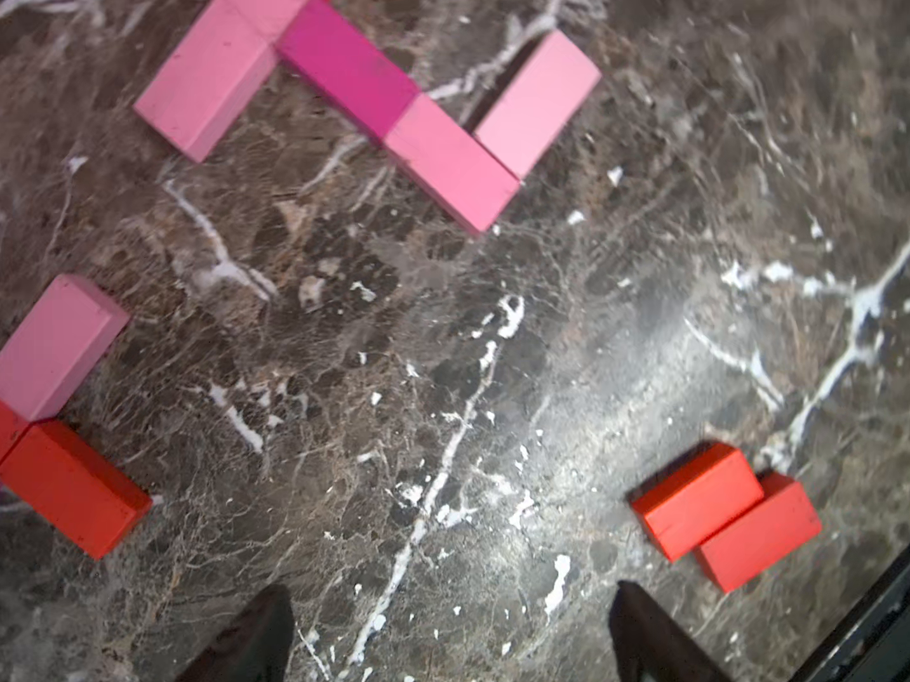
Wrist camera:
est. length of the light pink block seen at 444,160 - 0.060 metres.
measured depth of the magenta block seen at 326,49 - 0.191 metres.
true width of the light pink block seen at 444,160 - 0.031 metres.
